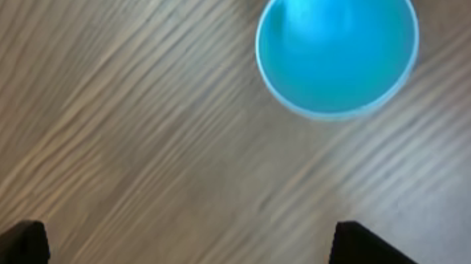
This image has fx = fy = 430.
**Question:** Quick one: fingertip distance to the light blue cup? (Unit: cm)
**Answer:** 21.2 cm.

